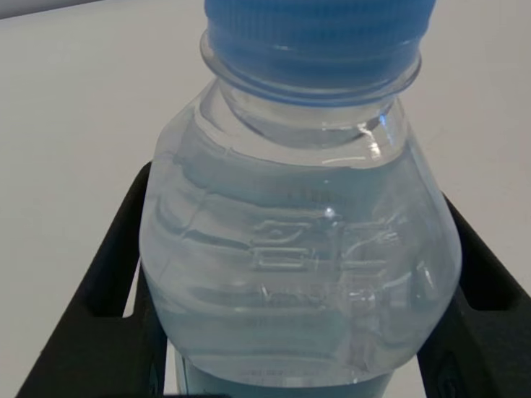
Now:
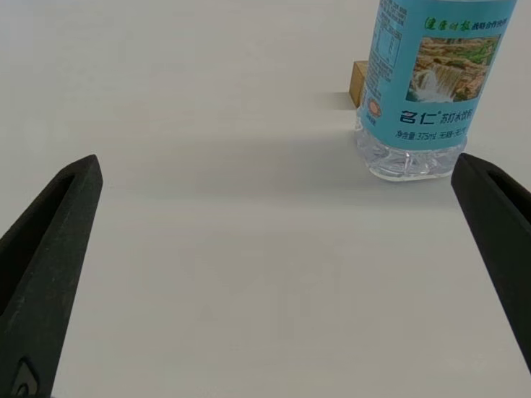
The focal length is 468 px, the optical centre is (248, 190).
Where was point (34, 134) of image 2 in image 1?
out of view
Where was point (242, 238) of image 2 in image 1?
out of view
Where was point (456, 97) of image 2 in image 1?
out of view
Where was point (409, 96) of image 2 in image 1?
out of view
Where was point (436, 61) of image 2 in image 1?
out of view
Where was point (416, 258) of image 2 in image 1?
out of view
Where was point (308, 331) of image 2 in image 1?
out of view
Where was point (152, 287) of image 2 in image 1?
out of view
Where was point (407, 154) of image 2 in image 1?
out of view
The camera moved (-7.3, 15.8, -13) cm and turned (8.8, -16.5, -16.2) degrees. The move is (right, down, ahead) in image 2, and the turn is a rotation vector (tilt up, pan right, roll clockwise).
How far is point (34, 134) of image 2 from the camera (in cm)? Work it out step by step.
Match in image 1: out of view, so can't triangulate
Estimated depth ≈ 31.2 cm
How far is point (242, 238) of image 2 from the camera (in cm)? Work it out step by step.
Match in image 1: out of view, so can't triangulate
Estimated depth ≈ 24.3 cm
